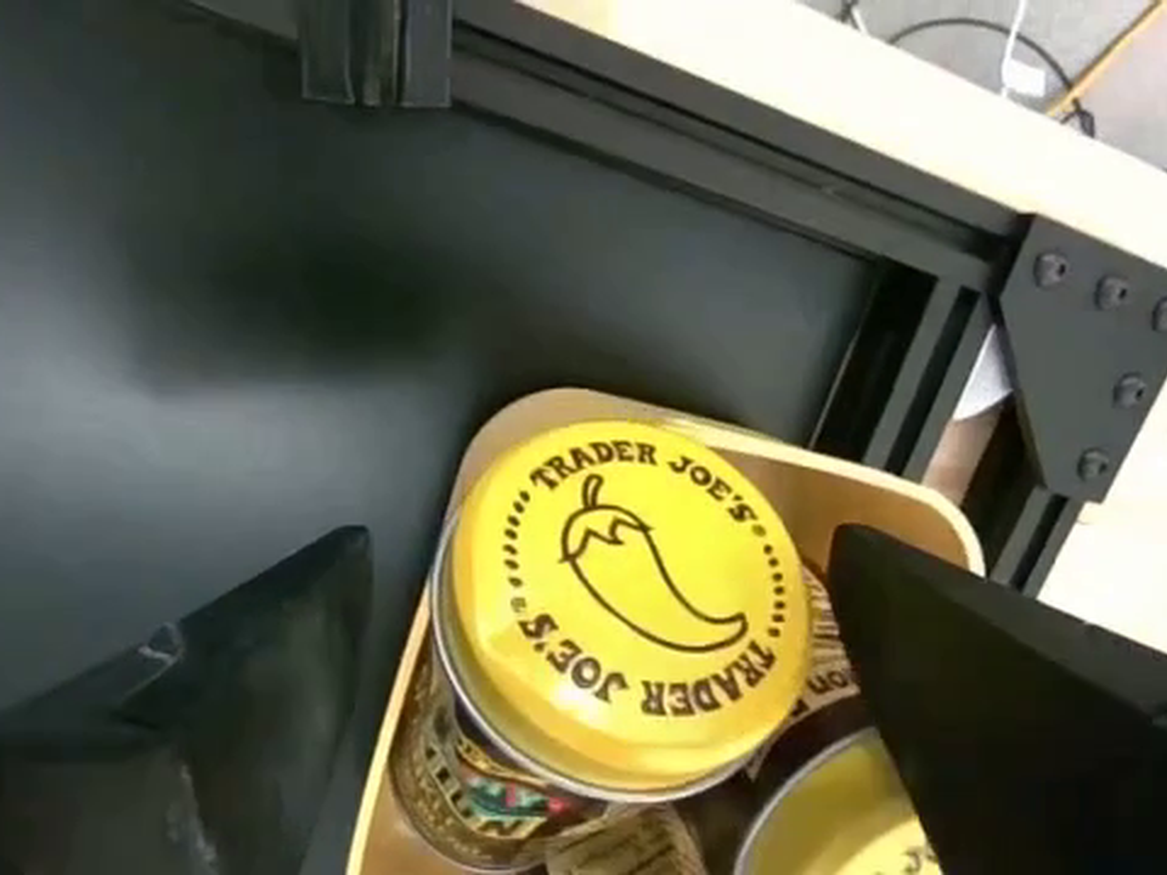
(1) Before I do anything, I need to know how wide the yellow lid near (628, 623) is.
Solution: I'd estimate 45mm.
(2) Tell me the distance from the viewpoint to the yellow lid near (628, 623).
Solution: Looks like 92mm.
